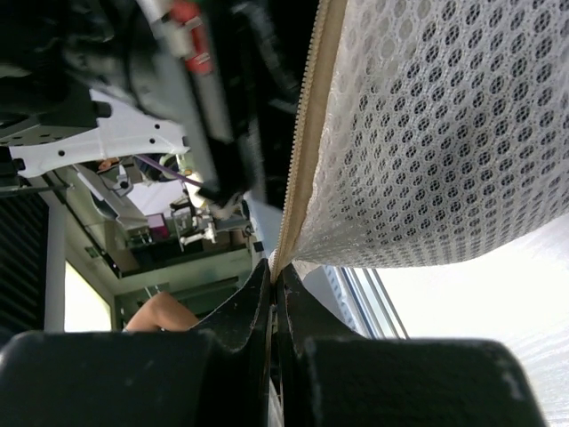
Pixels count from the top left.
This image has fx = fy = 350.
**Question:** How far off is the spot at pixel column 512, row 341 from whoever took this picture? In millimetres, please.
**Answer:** Approx. 197mm.

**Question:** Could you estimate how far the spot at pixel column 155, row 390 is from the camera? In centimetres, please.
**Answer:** Approx. 3.1cm.

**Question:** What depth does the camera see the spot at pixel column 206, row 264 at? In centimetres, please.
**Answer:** Approx. 547.4cm.

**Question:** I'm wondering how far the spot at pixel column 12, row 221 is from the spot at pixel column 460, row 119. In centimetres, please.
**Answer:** Approx. 445.7cm.

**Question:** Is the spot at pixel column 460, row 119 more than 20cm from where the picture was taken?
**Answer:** No.

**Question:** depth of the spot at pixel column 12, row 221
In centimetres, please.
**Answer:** Approx. 352.9cm.

